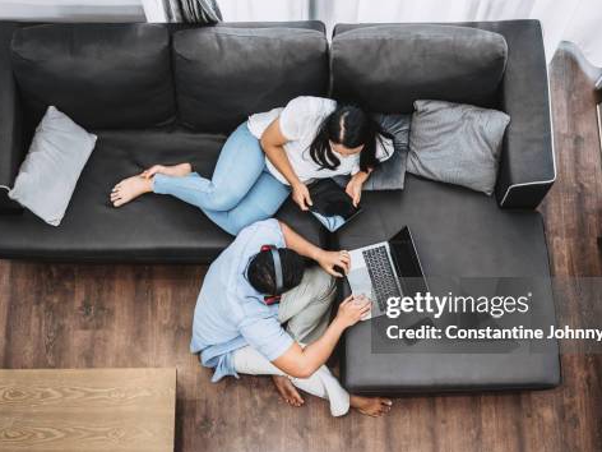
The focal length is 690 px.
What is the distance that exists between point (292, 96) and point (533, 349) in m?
1.28

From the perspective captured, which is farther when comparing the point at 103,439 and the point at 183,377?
the point at 183,377

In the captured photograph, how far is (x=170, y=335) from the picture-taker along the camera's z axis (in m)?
2.87

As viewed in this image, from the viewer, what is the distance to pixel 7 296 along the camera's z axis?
115 inches

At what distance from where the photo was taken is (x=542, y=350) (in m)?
2.45

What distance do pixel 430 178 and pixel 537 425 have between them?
1.10 m

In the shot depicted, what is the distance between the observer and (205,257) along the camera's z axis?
2669mm

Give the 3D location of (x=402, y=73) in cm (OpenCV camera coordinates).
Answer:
(37, -56, 251)

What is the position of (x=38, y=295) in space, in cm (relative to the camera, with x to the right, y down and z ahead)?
(-111, 30, 291)

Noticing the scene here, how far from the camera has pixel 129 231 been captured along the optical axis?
2592 mm

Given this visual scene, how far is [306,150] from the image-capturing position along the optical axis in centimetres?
246

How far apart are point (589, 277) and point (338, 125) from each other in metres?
1.45

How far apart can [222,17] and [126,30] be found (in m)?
0.46

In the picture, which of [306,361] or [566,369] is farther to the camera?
[566,369]

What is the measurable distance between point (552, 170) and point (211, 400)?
5.23 ft

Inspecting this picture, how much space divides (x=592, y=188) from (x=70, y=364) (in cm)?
239

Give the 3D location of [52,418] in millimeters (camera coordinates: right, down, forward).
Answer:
(-838, 649, 2316)

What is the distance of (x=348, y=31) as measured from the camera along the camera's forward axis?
2536 mm

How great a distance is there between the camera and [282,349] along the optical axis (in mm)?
2321

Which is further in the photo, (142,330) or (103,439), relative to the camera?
(142,330)

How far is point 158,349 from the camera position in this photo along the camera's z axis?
2854 mm
